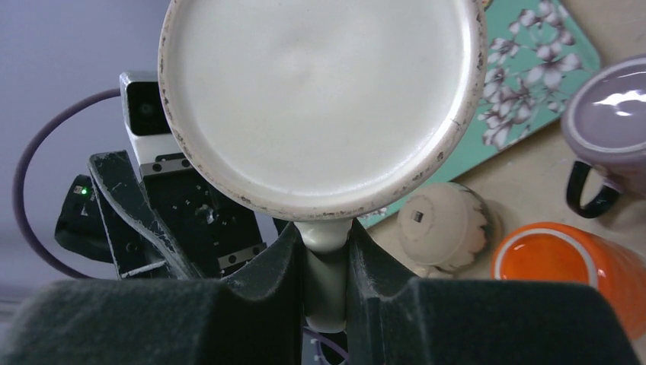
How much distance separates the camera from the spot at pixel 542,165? approx. 0.345 meters
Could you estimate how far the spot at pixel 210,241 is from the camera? approx. 0.245 meters
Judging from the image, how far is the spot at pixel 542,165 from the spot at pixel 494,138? approx. 0.067 meters
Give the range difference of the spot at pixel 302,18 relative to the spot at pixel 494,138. approx. -0.307 meters
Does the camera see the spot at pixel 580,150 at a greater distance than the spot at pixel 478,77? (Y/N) Y
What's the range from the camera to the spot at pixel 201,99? approx. 0.093 meters
